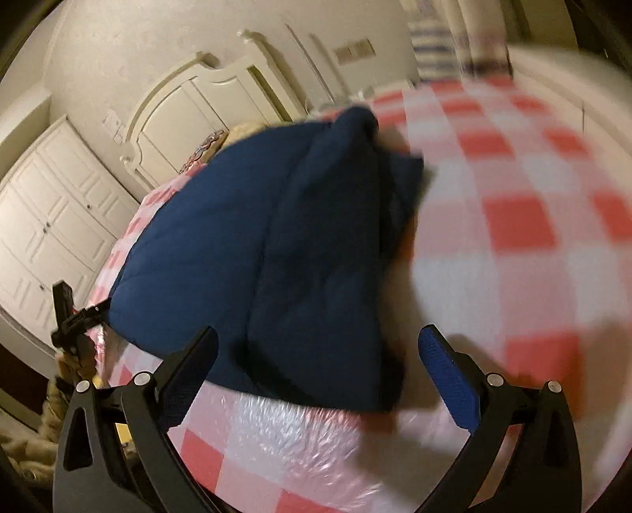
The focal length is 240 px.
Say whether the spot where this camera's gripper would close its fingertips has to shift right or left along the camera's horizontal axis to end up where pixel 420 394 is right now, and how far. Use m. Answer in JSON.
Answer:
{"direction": "right", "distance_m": 0.055}

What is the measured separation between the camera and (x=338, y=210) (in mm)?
167

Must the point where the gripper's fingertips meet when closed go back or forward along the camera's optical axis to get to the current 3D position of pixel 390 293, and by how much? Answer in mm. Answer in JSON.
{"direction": "forward", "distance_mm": 28}

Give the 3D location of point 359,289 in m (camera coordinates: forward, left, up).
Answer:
(0.139, -0.024, -0.017)

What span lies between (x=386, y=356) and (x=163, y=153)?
6.053 ft

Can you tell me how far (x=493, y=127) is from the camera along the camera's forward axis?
19.8 centimetres

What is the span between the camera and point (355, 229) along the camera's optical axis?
160mm

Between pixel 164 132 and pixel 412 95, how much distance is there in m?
1.55

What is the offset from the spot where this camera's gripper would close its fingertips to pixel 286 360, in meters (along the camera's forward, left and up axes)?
(0.002, 0.019, -0.021)

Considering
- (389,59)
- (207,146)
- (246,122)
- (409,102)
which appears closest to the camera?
(409,102)

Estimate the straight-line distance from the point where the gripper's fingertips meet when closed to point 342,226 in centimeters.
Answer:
6.9

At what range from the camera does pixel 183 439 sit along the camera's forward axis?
0.491 ft

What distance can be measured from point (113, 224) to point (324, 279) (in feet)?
8.06

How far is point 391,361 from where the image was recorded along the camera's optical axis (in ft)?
0.43

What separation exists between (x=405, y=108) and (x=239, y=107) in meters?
1.07

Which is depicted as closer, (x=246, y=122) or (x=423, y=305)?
(x=423, y=305)

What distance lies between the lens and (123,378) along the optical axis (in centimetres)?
23.2

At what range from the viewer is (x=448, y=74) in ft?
1.67

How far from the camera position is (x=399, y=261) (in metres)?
0.17

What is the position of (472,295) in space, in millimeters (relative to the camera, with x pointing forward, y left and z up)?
(128, -96, -21)

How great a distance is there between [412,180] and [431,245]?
0.209 ft

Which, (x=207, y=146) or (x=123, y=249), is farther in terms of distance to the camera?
(x=207, y=146)

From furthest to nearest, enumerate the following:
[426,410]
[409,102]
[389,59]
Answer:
[389,59], [409,102], [426,410]

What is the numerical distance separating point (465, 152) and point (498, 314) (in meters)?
0.17

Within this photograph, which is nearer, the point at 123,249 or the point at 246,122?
the point at 123,249

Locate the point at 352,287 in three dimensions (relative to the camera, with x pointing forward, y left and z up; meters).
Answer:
(0.141, -0.020, -0.015)

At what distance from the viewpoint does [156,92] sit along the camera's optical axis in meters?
0.93
